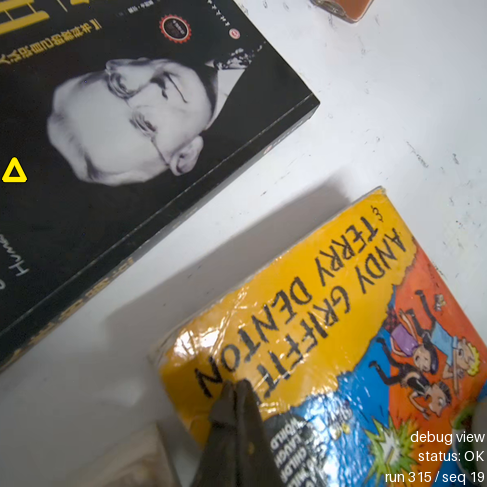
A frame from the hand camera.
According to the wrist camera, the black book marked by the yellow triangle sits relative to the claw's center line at 6.5 cm up.
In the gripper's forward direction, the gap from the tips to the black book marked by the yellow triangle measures 3.4 cm.
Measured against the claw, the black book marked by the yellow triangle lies left.
